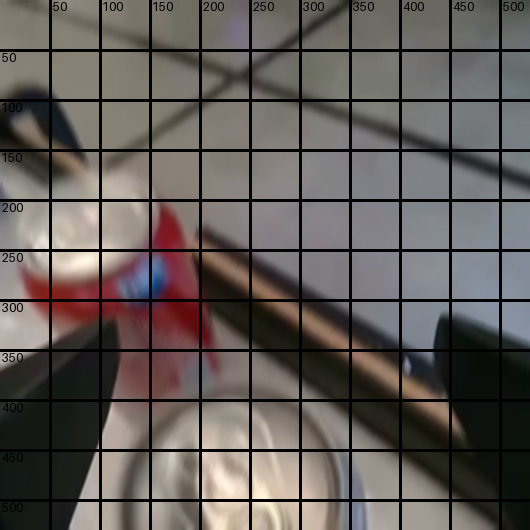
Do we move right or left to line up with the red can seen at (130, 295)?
left
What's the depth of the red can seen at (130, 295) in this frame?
6.9 inches
